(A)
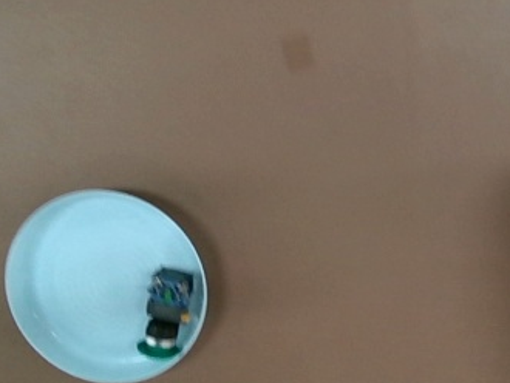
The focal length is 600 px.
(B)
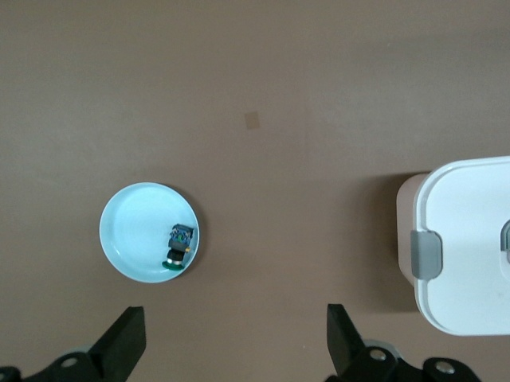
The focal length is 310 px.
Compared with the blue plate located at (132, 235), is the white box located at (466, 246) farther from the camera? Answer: no
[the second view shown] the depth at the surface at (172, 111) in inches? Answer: 21.8
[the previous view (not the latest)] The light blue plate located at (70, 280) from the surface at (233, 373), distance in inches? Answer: 7.0
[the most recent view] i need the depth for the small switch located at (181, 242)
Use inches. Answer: 21.5
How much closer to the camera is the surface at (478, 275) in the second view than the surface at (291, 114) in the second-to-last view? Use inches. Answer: 5.4
